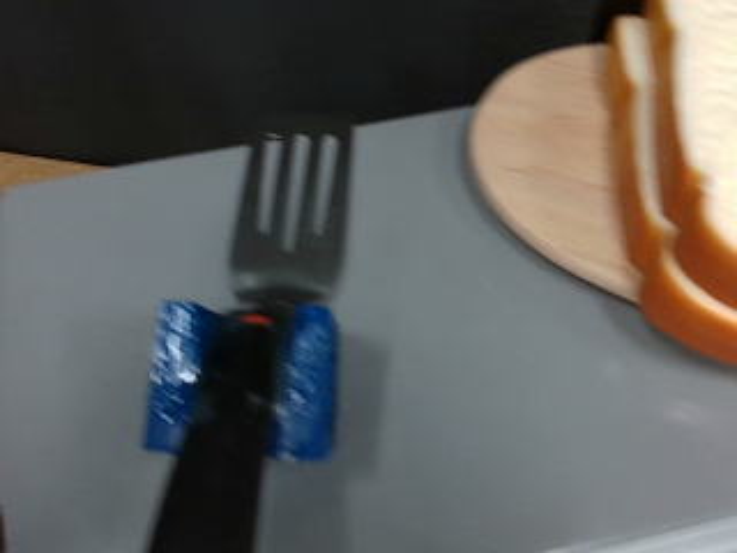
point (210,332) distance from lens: 203mm.
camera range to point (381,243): 264mm.
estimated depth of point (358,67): 468mm.
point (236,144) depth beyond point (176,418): 361mm.
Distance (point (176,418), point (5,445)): 82mm.
